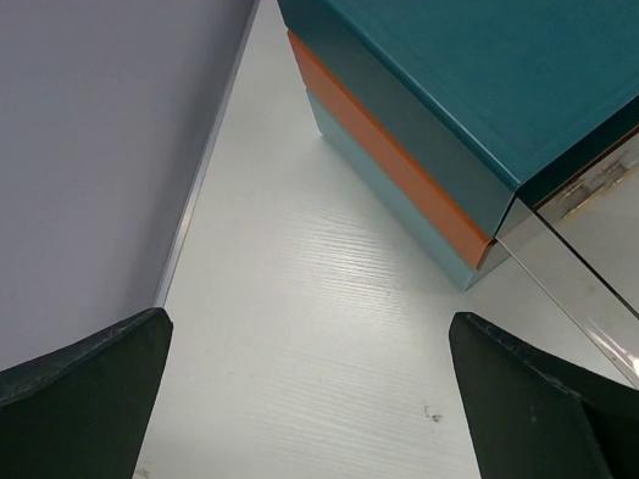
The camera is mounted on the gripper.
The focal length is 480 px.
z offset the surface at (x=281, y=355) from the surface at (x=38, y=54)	91 millimeters
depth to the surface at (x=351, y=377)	430 millimeters
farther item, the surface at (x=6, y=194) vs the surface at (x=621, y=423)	The surface at (x=6, y=194)
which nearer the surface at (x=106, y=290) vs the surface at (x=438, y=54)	The surface at (x=438, y=54)
